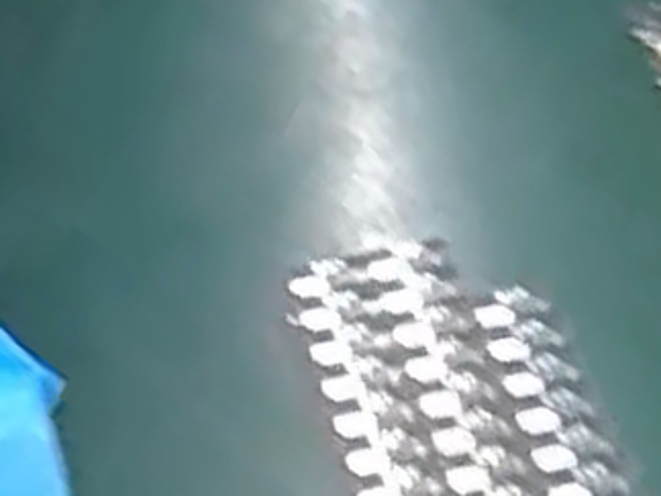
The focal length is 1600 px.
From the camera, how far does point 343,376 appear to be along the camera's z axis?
0.363 metres

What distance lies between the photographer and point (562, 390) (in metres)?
0.361

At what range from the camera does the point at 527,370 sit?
0.365 m

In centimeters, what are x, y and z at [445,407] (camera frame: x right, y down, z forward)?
(2.6, 3.6, 35.9)

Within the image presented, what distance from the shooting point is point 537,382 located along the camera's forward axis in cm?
36.3

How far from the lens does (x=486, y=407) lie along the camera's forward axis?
35.9 cm

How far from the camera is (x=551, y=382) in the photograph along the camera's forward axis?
0.364 meters

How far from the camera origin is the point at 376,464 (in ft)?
1.140

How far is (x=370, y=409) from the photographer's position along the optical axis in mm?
358

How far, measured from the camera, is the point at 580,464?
0.349 metres
